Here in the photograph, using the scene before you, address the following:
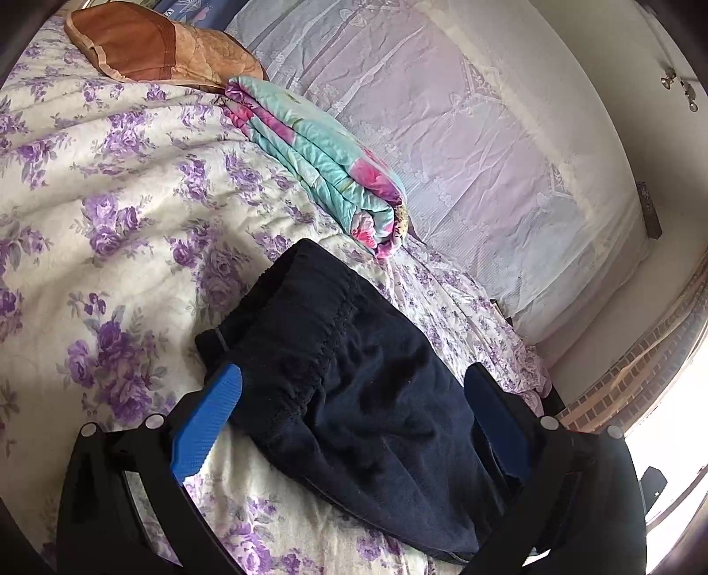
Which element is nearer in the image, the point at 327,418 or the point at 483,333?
the point at 327,418

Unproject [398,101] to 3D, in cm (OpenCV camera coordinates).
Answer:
(13.7, -55.4, 65.4)

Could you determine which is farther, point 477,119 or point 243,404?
point 477,119

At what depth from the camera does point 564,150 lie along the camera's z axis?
2.182ft

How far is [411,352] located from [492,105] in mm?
869

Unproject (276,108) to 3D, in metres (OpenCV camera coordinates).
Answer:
(-0.127, -0.308, 0.372)

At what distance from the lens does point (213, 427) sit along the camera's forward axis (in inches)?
3.04

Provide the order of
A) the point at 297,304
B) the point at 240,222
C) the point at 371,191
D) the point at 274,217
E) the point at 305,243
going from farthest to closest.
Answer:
the point at 371,191, the point at 274,217, the point at 240,222, the point at 305,243, the point at 297,304

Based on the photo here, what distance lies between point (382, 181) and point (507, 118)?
631mm

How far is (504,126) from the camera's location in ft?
2.162

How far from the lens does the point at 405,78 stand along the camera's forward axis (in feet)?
2.003

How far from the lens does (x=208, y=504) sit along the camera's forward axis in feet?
0.227

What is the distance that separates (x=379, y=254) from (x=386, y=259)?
2.6 cm

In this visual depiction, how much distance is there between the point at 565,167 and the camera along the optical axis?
68.8 cm

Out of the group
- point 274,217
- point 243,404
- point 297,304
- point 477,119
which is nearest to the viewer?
point 243,404

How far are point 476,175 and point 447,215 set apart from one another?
167 millimetres

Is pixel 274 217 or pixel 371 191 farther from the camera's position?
pixel 371 191

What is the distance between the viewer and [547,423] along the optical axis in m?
0.061

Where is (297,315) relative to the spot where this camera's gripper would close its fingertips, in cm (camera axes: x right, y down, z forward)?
(-2.9, -2.1, 1.3)

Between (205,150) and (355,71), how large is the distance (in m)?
0.663

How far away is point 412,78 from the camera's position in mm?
609

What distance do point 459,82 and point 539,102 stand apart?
1.061 feet

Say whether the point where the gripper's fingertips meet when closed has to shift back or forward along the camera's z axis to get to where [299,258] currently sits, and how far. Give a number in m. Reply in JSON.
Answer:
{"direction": "forward", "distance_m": 0.031}

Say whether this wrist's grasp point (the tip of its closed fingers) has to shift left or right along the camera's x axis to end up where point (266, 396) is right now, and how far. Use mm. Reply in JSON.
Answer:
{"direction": "left", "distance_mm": 40}

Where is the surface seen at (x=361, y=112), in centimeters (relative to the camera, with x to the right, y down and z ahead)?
(2.8, -52.8, 68.3)

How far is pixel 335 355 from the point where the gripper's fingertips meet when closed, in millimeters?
22

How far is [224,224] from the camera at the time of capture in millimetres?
188
